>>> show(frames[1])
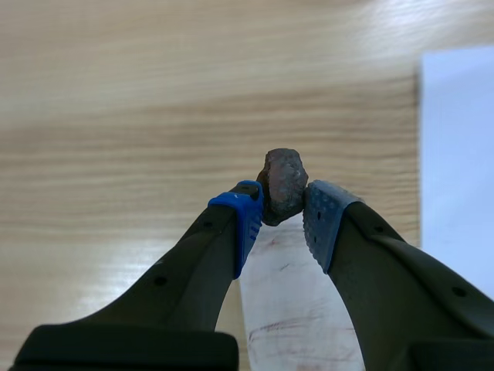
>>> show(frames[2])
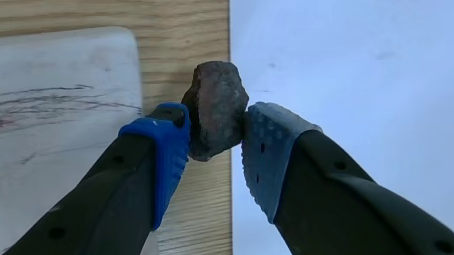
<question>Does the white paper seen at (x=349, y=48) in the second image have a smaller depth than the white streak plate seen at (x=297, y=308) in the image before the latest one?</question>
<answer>Yes</answer>
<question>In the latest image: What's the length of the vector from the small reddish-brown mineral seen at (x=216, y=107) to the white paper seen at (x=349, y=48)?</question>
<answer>2 inches</answer>
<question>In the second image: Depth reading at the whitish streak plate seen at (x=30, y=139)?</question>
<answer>5 inches</answer>
